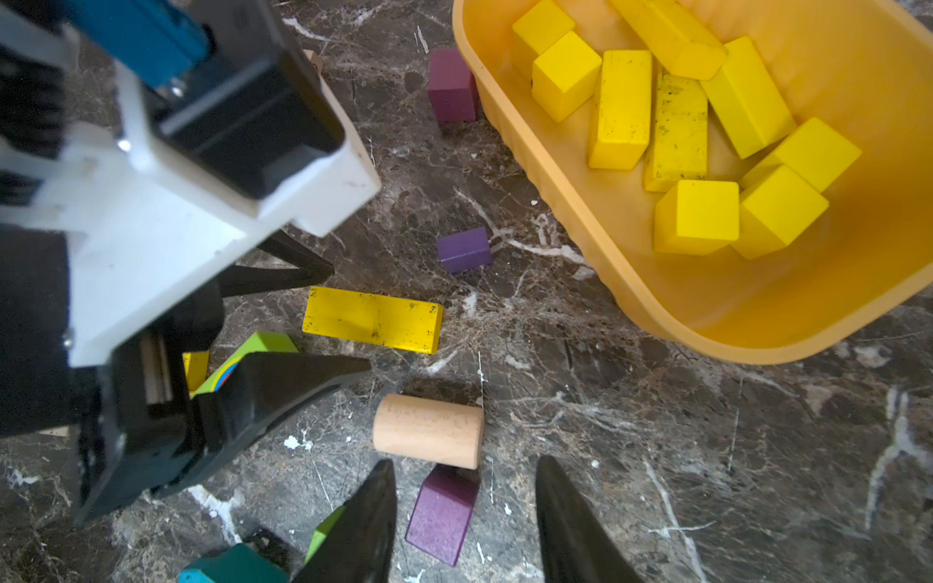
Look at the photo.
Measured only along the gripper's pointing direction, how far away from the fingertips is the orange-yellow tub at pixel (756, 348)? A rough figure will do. About 5 cm, forward only.
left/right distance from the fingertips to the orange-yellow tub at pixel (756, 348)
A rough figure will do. Roughly 12 cm to the right.
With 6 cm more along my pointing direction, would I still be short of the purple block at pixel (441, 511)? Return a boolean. false
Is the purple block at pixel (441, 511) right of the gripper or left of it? Looks like left.
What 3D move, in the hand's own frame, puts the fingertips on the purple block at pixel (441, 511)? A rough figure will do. Shift 1 cm to the left, 8 cm down and 4 cm forward.
